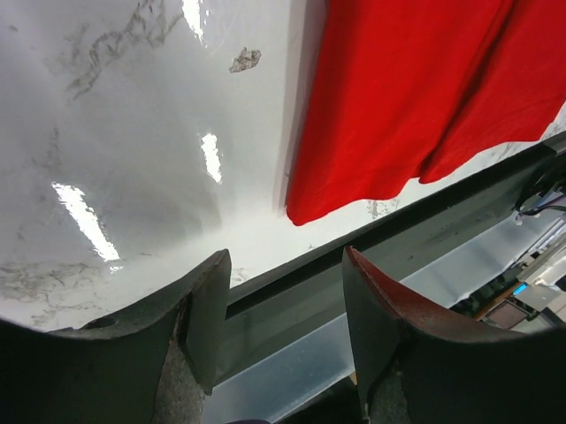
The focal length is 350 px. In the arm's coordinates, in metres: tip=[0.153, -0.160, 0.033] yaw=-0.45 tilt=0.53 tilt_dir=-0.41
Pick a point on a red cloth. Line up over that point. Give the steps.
Red cloth: at (427, 83)
Where the gripper would land: (252, 211)
Error right in the image ≈ 0.088 m
Error up in the image ≈ 0.045 m
Image right, in the arm's axes = (cos(yaw), sin(yaw)) = (cos(-0.45), sin(-0.45)) = (0.900, -0.435)
Image up, in the arm's axes = (-sin(yaw), cos(yaw)) = (0.435, 0.900)
Move = error right × image right + error up × image up = 0.088 × (0.900, -0.435) + 0.045 × (0.435, 0.900) = (0.099, 0.002) m
Goal = tip + move = (0.153, -0.160) + (0.099, 0.002) = (0.252, -0.158) m
Distance to move = √(0.099² + 0.002²) = 0.099 m
Lined up before moving (within 0.02 m)? 0.099 ≥ 0.02, so no
